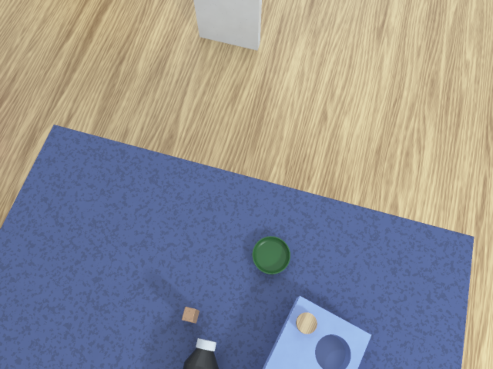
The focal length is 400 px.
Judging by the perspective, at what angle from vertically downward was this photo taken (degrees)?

20

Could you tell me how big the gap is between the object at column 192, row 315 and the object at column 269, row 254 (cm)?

11.9

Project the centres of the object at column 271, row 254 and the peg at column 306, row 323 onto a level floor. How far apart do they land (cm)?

12.3

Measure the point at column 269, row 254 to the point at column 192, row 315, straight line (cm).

17.0

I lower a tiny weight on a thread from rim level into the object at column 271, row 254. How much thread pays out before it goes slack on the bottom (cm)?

1.0

